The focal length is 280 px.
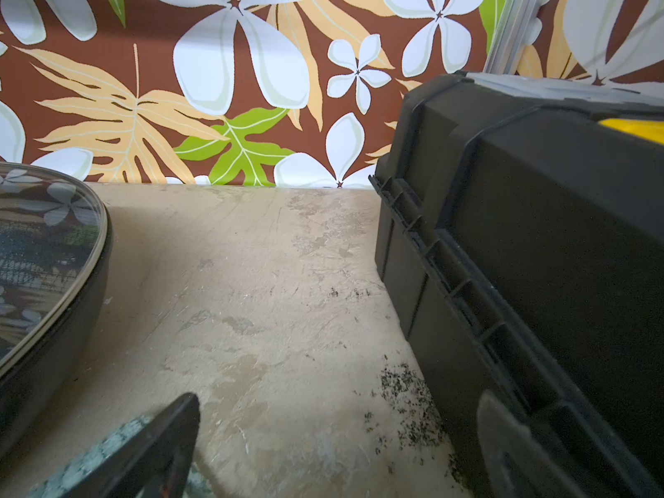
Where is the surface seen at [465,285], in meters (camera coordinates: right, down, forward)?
(0.068, 0.017, 0.141)

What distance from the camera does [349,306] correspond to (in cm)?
27.3

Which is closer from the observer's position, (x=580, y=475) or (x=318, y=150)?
(x=580, y=475)

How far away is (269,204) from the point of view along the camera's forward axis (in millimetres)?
411

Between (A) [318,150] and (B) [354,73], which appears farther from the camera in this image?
(A) [318,150]

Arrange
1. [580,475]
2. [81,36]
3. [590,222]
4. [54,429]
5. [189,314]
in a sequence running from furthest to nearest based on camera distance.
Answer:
[81,36], [189,314], [54,429], [590,222], [580,475]

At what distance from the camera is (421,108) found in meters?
0.199

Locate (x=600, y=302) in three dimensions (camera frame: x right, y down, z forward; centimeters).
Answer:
(8.7, 1.6, 8.9)

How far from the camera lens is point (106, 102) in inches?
15.91

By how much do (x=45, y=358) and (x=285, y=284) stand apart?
0.179 metres

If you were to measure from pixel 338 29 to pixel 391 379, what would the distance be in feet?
1.357

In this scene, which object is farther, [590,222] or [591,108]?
[591,108]

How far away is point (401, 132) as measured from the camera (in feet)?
0.722

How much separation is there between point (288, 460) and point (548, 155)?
204mm

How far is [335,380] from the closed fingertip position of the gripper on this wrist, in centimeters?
12.7

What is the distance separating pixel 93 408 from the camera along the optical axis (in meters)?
0.188

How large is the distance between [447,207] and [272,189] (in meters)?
0.336

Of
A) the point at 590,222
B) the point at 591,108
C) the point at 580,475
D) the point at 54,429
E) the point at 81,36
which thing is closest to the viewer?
the point at 580,475

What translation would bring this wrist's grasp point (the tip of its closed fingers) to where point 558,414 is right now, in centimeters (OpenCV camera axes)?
(7.7, 0.3, 0.1)

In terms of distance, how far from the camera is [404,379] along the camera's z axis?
0.219 metres

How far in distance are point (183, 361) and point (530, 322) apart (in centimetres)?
22.8

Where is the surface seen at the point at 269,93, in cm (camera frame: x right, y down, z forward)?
(-9.4, -21.7, 42.1)

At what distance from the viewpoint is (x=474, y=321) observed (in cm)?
13.4

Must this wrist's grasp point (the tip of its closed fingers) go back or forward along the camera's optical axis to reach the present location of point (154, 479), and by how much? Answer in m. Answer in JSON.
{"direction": "back", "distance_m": 0.018}

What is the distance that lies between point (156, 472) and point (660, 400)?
0.138 m

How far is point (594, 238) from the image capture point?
91 mm

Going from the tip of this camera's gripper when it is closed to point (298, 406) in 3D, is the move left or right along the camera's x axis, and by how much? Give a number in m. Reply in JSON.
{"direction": "left", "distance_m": 0.025}
